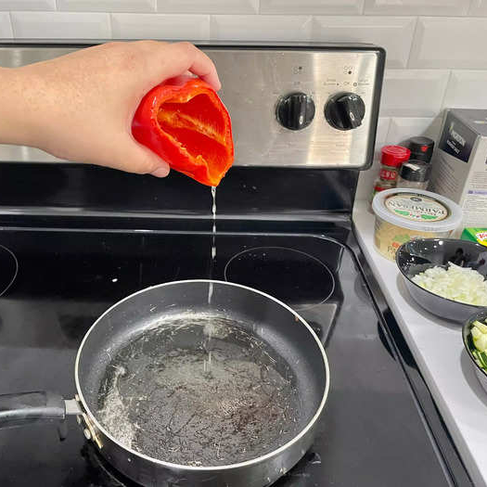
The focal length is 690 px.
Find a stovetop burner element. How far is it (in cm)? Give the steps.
Pixel: (283, 275)
Opposite edges: (228, 262), (334, 288)
Size in the image = sqrt((334 - 228)^2 + (288 - 262)^2) = 109 px
Physical size: about 14.8 cm
Depth = focal length * physical size / size in the image = 690 * 14.8 / 109 = 93.7 cm
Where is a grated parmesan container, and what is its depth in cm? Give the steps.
Pixel: (411, 218)
Opposite edges: (376, 224), (460, 209)
Size in the image = sqrt((460 - 376)^2 + (224 - 209)^2) = 85 px
Physical size: about 11.5 cm
Depth = focal length * physical size / size in the image = 690 * 11.5 / 85 = 93.4 cm
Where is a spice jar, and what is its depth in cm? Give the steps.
Pixel: (390, 167)
Opposite edges: (372, 200), (400, 146)
Size in the image = sqrt((400 - 372)^2 + (200 - 146)^2) = 61 px
Physical size: about 8.7 cm
Depth = focal length * physical size / size in the image = 690 * 8.7 / 61 = 98.4 cm
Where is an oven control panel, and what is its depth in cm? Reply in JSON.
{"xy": [256, 98], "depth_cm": 89.9}
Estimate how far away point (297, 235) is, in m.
1.012
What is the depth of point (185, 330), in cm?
85.6
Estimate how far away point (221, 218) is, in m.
1.041
